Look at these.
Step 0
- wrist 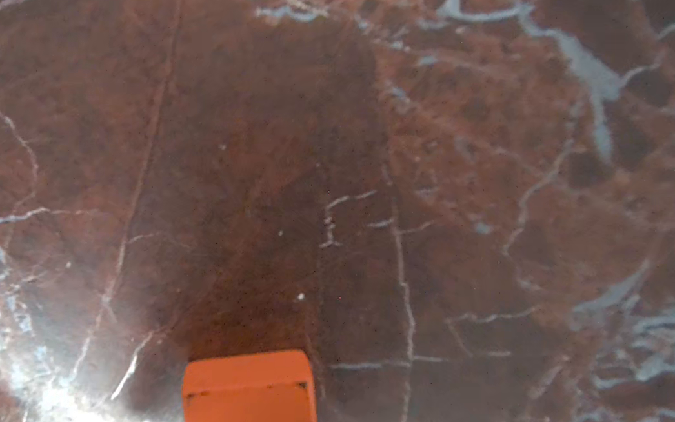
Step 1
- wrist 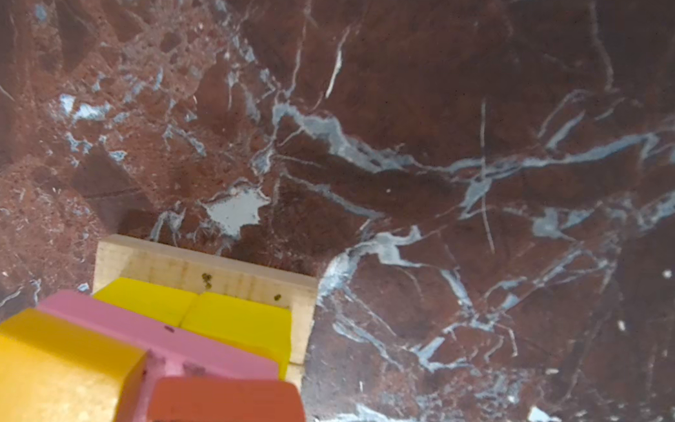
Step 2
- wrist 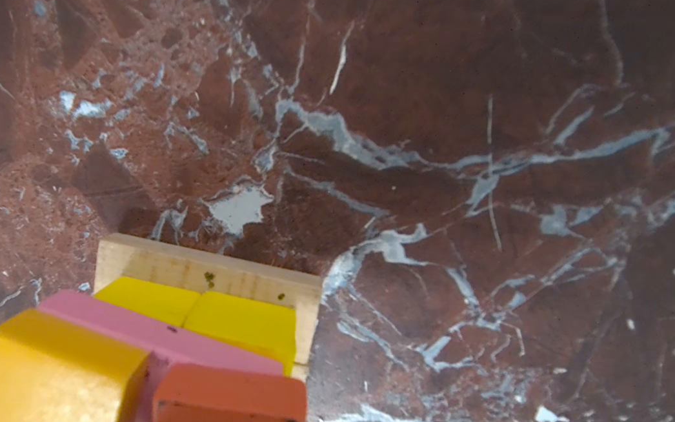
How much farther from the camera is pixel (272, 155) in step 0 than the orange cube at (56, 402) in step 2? 28 millimetres
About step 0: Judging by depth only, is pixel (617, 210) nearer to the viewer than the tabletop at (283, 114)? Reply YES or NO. NO
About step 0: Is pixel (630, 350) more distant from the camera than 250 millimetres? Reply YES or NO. NO
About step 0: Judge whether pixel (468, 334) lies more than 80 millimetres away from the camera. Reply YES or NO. YES
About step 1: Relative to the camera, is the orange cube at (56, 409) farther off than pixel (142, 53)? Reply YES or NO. NO
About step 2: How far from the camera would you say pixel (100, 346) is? 82 millimetres
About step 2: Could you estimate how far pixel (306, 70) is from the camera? 144 millimetres
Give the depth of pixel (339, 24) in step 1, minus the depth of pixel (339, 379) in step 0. 32 millimetres
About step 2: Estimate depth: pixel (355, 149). 149 millimetres
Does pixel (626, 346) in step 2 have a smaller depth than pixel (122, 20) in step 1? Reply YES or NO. NO
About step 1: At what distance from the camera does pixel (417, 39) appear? 148 millimetres
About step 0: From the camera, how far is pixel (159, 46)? 93 millimetres
